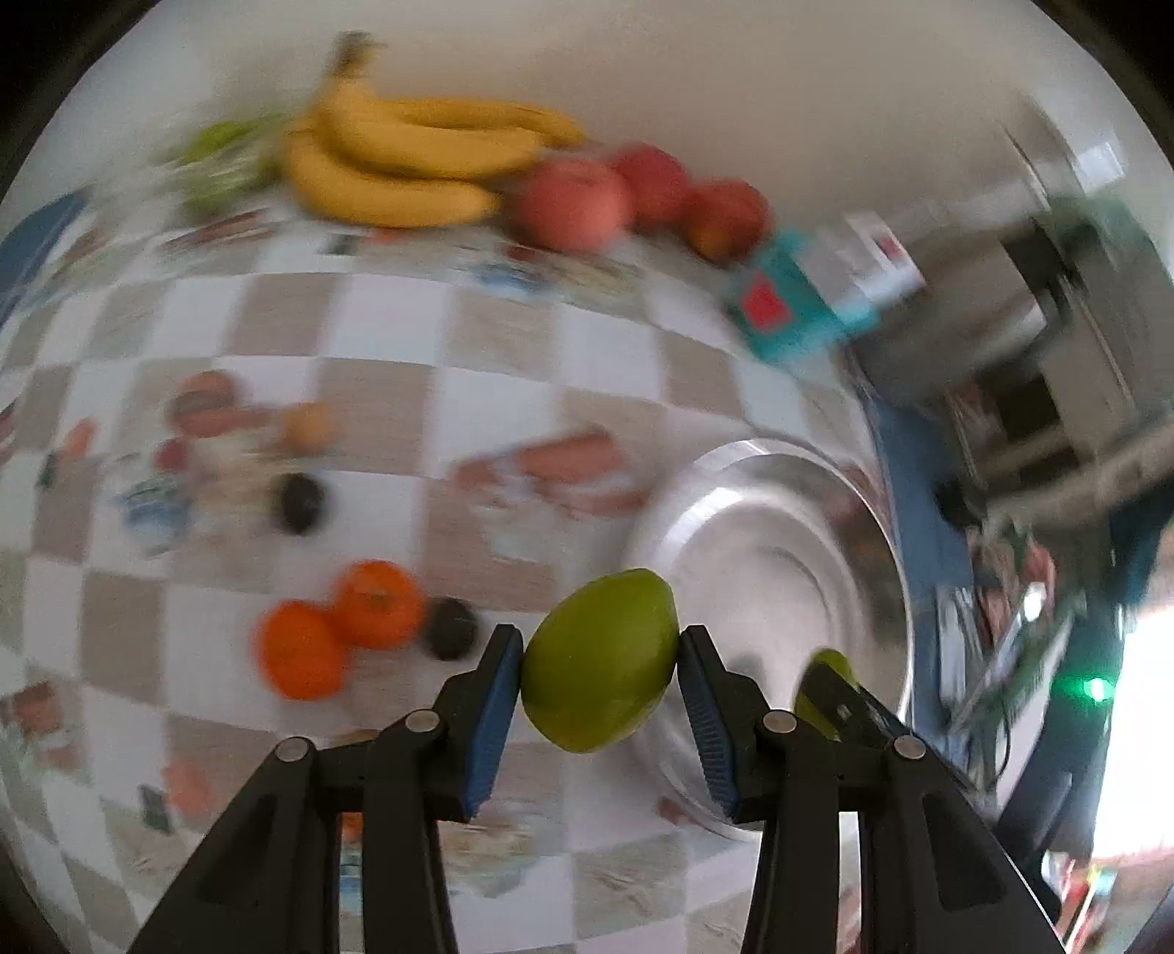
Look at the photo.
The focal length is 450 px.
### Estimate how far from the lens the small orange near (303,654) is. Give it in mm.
roughly 137 mm

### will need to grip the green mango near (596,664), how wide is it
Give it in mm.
roughly 36 mm

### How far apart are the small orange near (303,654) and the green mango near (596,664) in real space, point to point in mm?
roughly 115 mm

